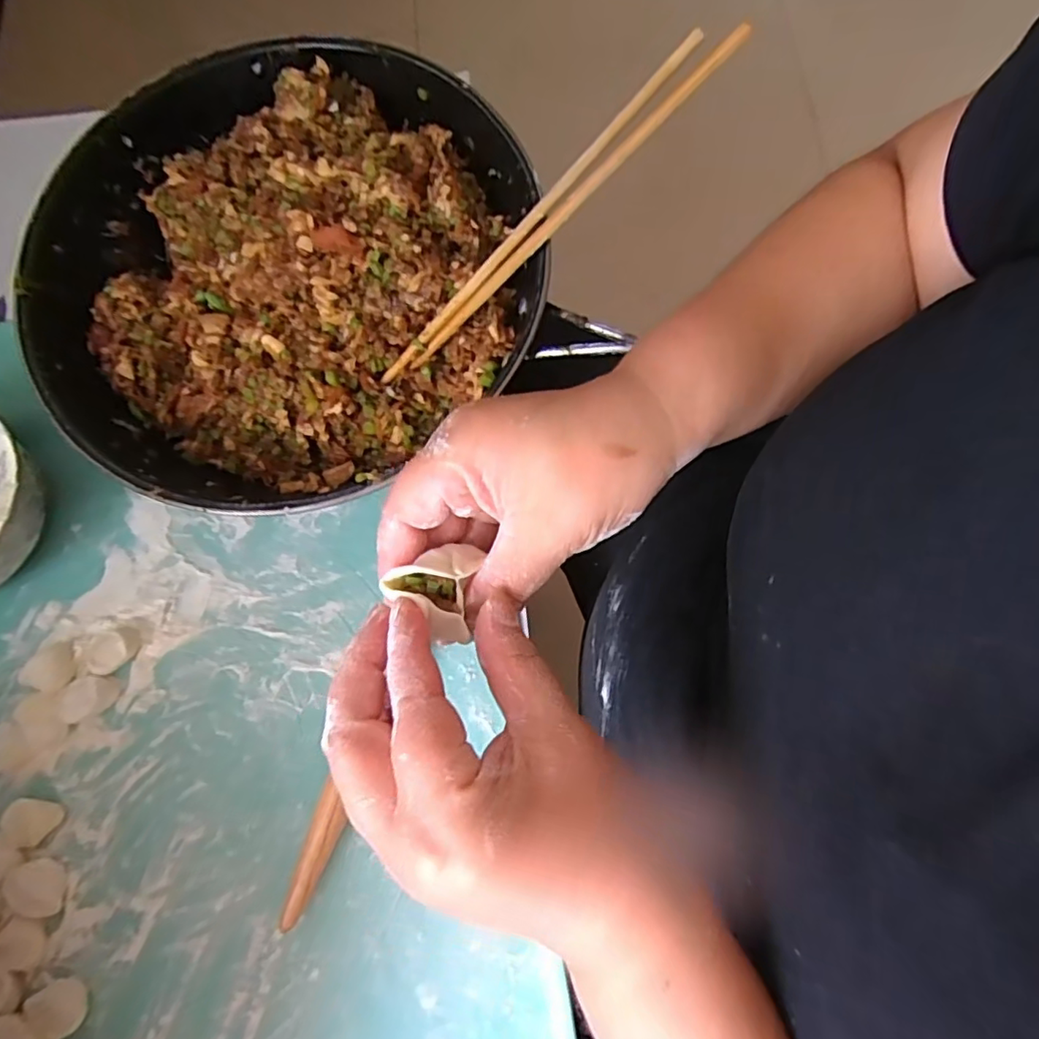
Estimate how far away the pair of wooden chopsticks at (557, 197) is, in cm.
33.8
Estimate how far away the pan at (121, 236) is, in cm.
37.5
